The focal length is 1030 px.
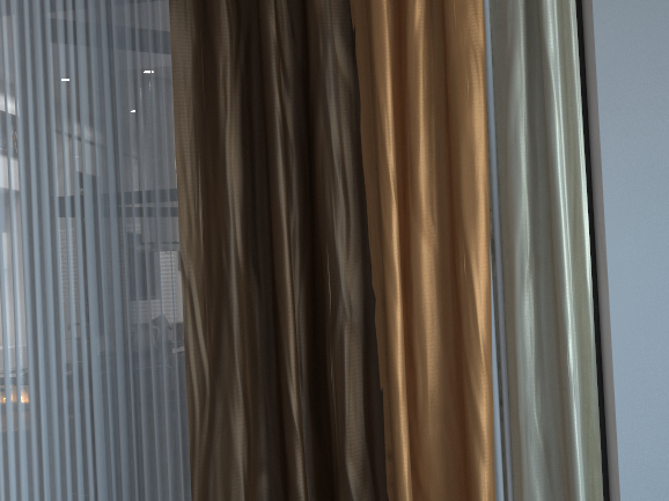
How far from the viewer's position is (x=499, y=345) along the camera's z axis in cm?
211

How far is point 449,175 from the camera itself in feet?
6.84

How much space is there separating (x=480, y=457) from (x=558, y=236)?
1.49 ft

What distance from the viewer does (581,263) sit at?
2.07 meters

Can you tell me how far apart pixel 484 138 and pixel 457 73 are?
14cm

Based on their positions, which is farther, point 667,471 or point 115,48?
point 115,48

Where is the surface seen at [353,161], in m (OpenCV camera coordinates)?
(0.04, -0.18, 2.12)

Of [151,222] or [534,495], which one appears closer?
[534,495]

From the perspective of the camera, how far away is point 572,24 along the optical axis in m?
2.09

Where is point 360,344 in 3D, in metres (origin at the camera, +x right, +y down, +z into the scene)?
(0.05, 0.19, 2.09)

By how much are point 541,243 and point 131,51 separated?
97cm

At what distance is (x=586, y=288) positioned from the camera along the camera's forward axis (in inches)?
81.0

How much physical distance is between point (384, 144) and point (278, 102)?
230 mm

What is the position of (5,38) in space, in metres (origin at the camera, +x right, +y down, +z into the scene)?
(-0.74, -0.47, 2.28)

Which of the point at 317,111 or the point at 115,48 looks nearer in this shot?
the point at 317,111

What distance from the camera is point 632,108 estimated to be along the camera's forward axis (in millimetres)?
2123

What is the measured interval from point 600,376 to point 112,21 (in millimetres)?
1338

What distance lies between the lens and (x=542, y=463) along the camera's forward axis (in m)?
2.04

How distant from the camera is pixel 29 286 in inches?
88.9

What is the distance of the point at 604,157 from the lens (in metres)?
2.13

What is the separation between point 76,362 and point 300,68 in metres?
0.80
